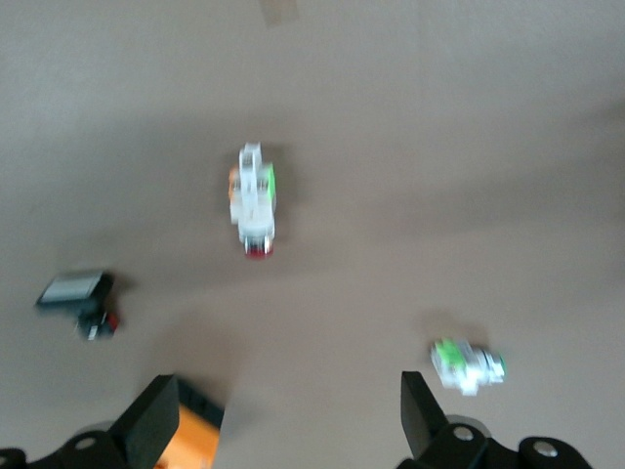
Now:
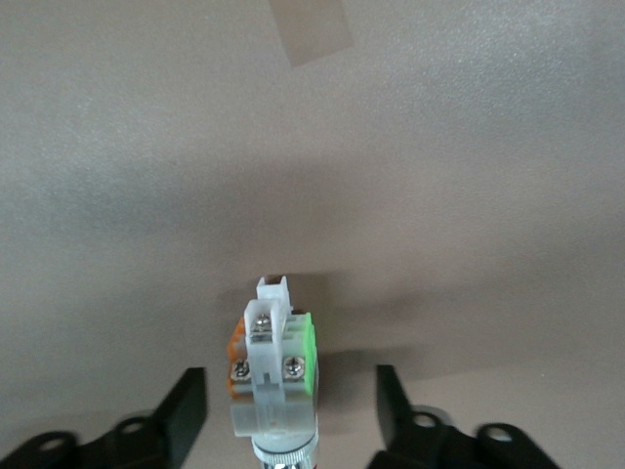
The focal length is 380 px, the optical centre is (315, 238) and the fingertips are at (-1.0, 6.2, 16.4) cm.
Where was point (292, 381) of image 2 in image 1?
[262, 193]
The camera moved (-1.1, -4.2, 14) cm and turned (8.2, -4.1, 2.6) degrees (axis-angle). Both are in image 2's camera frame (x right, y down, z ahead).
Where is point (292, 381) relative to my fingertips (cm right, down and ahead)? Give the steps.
Same point in image 1: (262, 193)
Lens distortion: small
Corrected for the turn = (262, 193) rotated by (-8.2, 4.1, -2.6) degrees = (289, 250)
Parallax in y = 250 - 381 = -131 px
Pixels from centre = 250 - 238 = 12 px
Depth = (focal length × move down - pixels from centre × move ahead) / parallax = (380 × (-4.2) - 12 × 14) / (-131) = (-1596 - 168) / (-131) = -1764 / (-131) = 13.5 cm
Right of the camera = (x - centre x) × depth / focal length = (292 - 315) × 13.5 / 380 = -0.8 cm
Down from the camera = (y - centre y) × depth / focal length = (381 - 238) × 13.5 / 380 = 5.1 cm
Offset = (right, down, depth) - fingertips = (-0.8, 5.1, 13.5) - (-1.0, 6.2, 16.4) = (0.2, -1.1, -2.9) cm
Between the fingers? maybe
